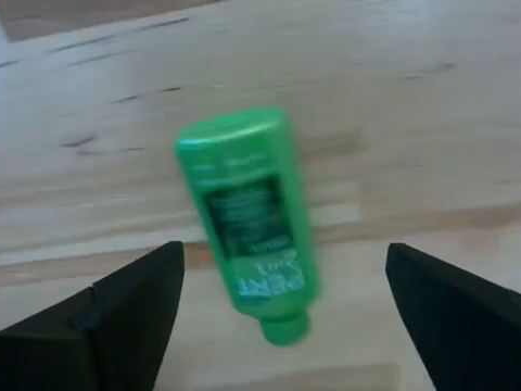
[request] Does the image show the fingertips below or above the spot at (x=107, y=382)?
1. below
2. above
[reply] 2
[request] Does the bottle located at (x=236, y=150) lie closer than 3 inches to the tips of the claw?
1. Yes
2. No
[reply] 1
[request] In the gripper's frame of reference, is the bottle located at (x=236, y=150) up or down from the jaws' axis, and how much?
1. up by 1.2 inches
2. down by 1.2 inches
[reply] 1
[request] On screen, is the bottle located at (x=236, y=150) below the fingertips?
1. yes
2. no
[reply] 2
